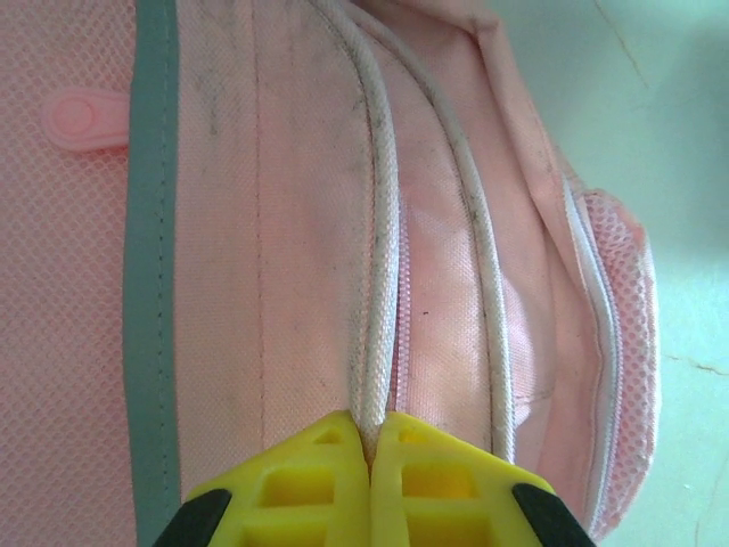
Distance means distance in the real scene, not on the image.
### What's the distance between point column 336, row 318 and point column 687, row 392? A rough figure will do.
0.22 m

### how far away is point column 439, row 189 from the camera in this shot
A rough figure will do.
0.12 m

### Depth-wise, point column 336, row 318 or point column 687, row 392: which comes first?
point column 336, row 318

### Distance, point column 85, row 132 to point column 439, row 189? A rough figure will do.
0.08 m

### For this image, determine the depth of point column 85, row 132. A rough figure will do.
0.10 m

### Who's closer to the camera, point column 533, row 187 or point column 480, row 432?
point column 480, row 432

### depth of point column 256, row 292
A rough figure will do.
0.11 m

